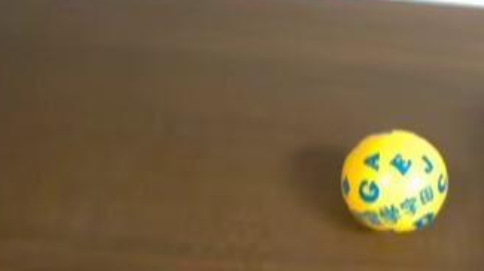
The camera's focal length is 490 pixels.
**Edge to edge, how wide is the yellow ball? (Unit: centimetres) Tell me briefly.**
Around 6.3 centimeters across.

